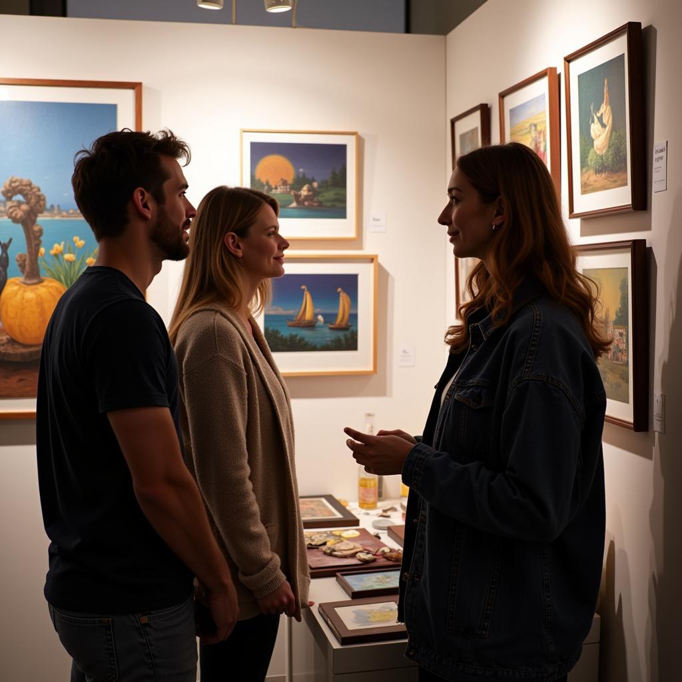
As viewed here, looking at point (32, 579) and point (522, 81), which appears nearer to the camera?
point (522, 81)

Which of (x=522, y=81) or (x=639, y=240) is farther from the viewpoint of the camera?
(x=522, y=81)

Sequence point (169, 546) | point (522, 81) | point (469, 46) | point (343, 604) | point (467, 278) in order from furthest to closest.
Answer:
point (469, 46) > point (522, 81) > point (343, 604) > point (467, 278) > point (169, 546)

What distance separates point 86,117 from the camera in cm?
311

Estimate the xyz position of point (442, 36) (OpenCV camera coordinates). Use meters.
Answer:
(0.44, -1.30, 3.36)

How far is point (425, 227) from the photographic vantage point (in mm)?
3406

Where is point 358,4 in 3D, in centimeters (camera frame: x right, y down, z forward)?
(8, -161, 375)

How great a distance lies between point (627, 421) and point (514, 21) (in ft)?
4.92

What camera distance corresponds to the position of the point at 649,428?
1.91 meters

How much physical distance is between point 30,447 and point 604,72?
2.48 m

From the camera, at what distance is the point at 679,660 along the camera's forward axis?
1.79 metres

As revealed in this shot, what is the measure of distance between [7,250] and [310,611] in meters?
1.87

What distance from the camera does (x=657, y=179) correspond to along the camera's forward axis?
1847 millimetres

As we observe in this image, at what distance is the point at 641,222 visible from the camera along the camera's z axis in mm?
1936

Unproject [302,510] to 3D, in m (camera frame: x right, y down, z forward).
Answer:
(-0.15, 0.67, 3.08)

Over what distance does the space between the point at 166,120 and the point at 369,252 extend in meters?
1.00

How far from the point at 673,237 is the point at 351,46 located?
1.93 m

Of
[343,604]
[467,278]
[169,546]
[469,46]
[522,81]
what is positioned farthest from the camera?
[469,46]

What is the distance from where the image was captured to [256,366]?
177cm

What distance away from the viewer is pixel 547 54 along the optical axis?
246cm

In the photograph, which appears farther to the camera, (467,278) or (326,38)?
(326,38)

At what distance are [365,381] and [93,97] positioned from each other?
1602mm

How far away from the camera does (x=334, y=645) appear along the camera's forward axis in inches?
77.5
